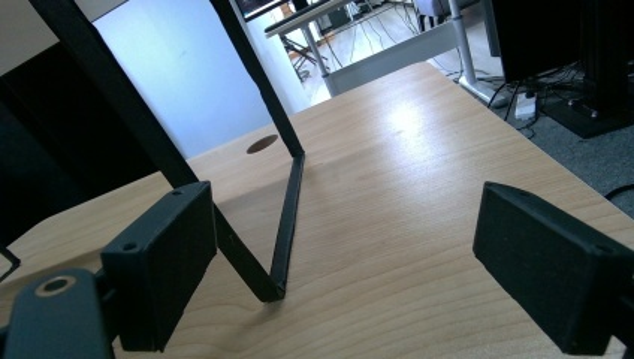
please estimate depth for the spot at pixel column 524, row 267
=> 7.7 cm
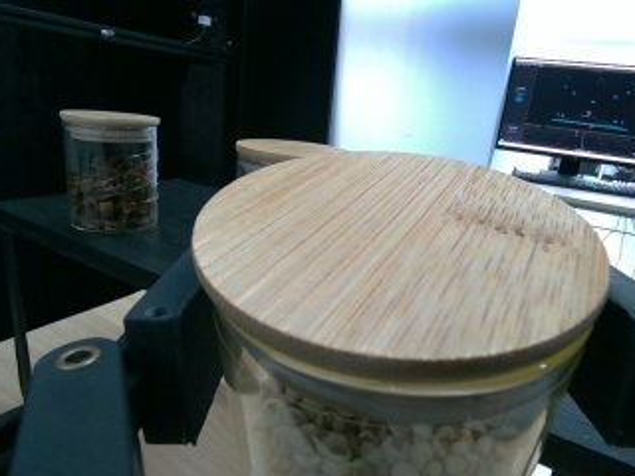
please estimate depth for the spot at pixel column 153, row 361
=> 7.1 cm
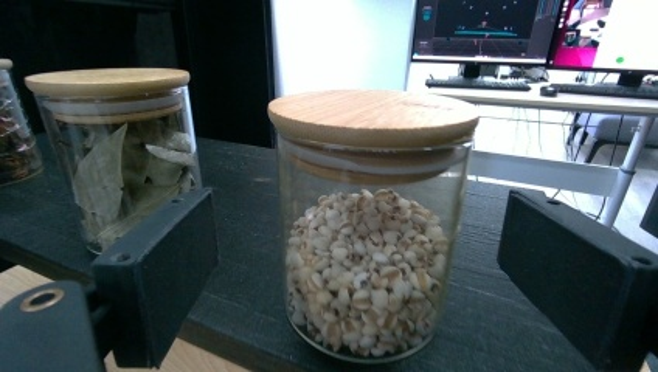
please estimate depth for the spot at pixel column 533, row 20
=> 148.7 cm
